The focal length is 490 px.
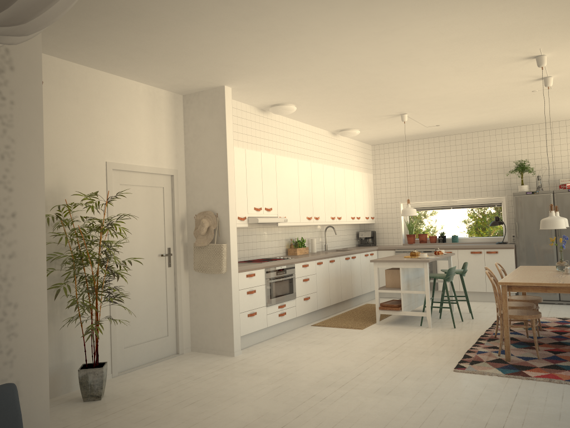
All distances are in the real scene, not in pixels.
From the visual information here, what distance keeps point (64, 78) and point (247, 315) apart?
304cm

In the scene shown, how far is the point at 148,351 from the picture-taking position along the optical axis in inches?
199

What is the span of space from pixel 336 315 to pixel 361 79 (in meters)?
3.67

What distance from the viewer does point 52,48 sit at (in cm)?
411

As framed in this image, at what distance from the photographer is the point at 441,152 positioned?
29.5ft

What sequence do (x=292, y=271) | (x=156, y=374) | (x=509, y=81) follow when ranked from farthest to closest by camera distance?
(x=292, y=271) > (x=509, y=81) > (x=156, y=374)

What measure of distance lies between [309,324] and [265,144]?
2524 mm

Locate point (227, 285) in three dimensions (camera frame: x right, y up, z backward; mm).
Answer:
(-617, -798, -5284)

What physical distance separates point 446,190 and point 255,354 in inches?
206

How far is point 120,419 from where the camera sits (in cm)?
356

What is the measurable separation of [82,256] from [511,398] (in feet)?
11.3

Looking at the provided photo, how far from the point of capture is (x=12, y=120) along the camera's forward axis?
2.16m

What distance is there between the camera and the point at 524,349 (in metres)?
5.02

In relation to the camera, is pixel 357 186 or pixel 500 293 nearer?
pixel 500 293

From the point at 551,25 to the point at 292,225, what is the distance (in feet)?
14.7

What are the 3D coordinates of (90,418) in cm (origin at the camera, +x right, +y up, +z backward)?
(-142, -152, -361)

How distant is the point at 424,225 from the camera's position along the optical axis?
30.4 ft

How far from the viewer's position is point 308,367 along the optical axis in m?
4.70

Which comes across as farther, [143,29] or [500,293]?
[500,293]

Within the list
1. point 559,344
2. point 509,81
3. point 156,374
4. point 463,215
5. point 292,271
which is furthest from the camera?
point 463,215

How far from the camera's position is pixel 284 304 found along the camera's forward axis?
20.4 ft

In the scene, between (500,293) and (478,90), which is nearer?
(500,293)

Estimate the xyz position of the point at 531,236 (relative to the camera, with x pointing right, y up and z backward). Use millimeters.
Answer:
(3868, -411, -7751)
